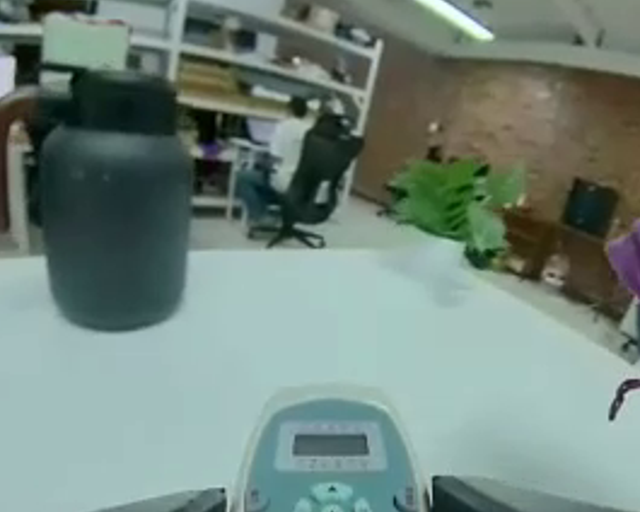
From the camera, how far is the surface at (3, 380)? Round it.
Looks like 22 cm.
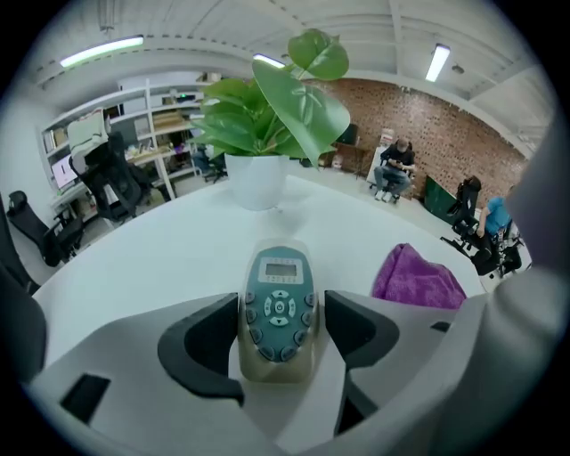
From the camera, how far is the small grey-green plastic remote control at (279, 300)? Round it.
Looks like 9 cm.
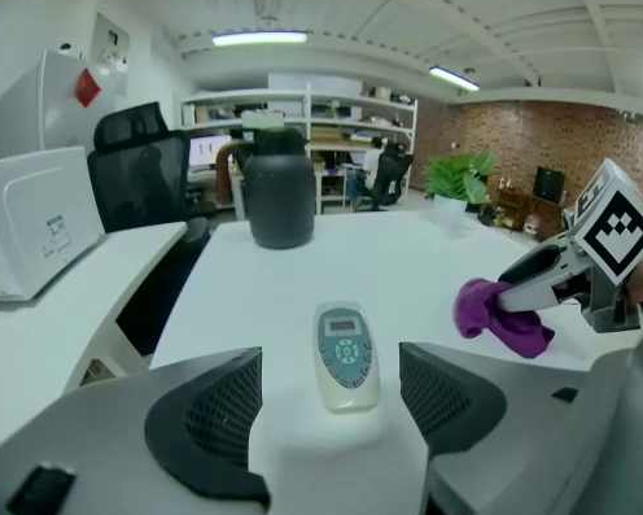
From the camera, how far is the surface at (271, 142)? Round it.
Looks like 29 cm.
